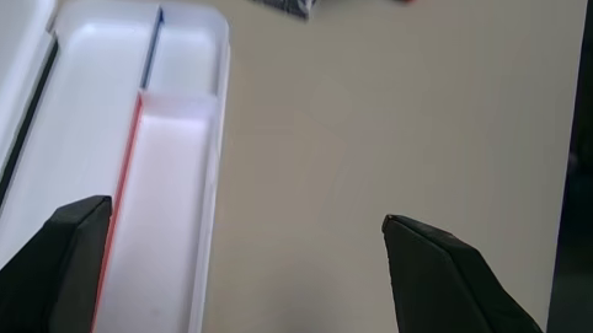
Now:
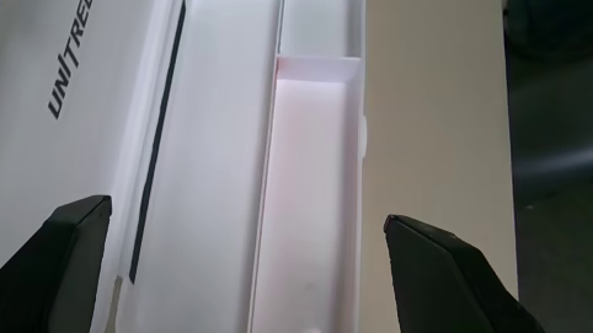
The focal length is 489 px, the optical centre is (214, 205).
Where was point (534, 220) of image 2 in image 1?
out of view
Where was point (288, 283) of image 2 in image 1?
out of view
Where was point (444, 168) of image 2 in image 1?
out of view
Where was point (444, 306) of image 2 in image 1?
on the gripper
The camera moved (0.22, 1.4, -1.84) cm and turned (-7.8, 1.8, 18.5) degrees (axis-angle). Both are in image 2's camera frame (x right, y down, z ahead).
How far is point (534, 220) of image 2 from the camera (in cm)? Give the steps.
Same point in image 1: out of view, so can't triangulate
Estimated depth ≈ 91.9 cm
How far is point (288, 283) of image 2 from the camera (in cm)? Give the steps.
Same point in image 1: out of view, so can't triangulate
Estimated depth ≈ 18.9 cm
